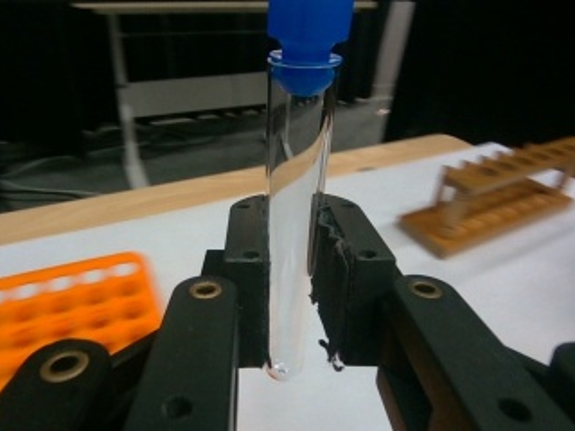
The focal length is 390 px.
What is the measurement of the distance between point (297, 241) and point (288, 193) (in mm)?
12

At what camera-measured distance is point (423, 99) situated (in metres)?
1.512

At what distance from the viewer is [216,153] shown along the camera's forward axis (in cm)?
198.7

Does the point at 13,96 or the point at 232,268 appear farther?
the point at 13,96

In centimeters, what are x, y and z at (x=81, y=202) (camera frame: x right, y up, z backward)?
(-26.0, 1.7, -47.2)

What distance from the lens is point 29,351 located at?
8.78 inches

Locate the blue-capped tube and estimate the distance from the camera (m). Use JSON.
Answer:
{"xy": [297, 189], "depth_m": 0.082}

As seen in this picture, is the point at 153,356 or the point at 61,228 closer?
the point at 153,356

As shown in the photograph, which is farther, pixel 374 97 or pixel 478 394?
pixel 374 97

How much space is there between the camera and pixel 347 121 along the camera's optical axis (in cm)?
249.9

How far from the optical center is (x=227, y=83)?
1.811 m

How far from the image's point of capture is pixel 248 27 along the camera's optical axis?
2015mm

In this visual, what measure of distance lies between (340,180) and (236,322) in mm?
483

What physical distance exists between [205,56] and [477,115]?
1310 mm

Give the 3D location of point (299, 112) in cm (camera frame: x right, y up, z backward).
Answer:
(0.2, 1.9, -7.3)

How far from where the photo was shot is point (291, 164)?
7.9cm

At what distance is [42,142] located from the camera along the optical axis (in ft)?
5.324

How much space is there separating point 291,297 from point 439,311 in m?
0.036
